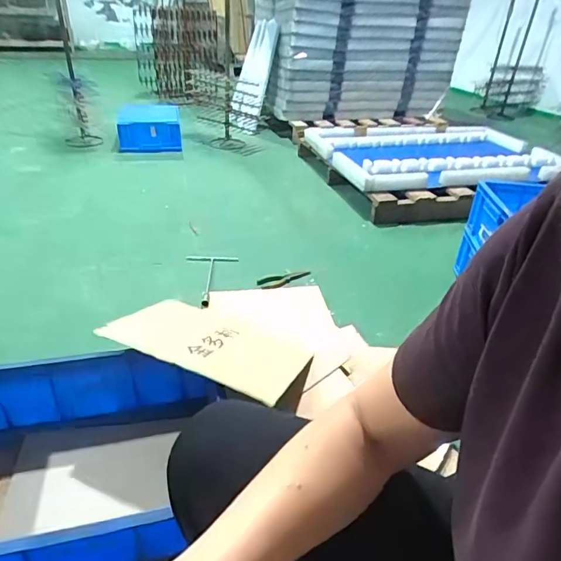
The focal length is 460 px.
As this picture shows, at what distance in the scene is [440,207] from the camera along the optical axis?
81.40 inches

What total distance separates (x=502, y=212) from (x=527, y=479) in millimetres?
1346

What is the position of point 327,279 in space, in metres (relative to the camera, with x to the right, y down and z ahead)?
(0.165, -0.003, 1.613)

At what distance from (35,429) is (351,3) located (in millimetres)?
2510

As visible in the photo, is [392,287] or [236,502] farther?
[392,287]

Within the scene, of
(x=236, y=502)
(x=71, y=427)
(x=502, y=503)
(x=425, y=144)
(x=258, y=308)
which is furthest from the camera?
(x=425, y=144)

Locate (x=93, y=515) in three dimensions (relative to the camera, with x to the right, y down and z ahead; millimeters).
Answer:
(-346, 435, 843)

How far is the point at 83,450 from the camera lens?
932 millimetres

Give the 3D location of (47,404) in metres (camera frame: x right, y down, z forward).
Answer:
(-0.475, 0.253, 0.928)

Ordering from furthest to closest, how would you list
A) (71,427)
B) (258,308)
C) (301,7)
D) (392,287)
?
(301,7)
(392,287)
(258,308)
(71,427)

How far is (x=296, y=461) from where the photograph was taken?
368 millimetres

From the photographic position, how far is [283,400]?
2.765ft

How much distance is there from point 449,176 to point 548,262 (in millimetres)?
2124

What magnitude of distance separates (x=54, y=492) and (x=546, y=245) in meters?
0.949

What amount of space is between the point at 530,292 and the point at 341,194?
2.243m

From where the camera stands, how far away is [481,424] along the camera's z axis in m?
0.260

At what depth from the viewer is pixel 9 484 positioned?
2.877 ft

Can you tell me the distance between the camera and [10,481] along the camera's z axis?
88.1 cm

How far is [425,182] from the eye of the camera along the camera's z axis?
6.976ft

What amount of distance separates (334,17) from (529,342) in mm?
2652

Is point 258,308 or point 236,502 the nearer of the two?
point 236,502

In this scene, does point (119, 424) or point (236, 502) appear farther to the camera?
point (119, 424)

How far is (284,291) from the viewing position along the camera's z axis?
1561 mm
